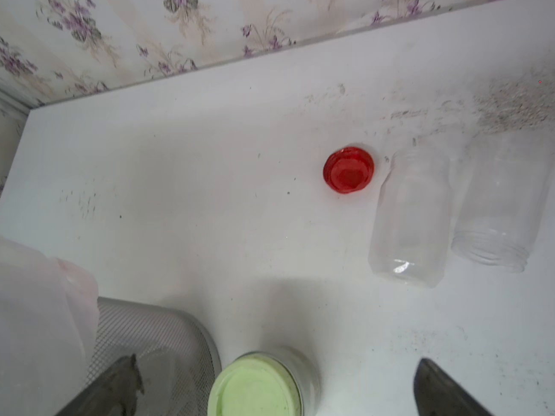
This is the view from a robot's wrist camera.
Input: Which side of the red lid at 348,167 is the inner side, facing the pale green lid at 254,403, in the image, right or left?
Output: Left
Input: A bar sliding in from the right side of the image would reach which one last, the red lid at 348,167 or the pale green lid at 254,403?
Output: The pale green lid
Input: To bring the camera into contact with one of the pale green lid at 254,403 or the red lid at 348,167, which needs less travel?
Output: The pale green lid
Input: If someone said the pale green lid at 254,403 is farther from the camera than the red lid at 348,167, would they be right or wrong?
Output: Wrong
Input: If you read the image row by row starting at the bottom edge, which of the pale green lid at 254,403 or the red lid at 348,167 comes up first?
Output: The pale green lid
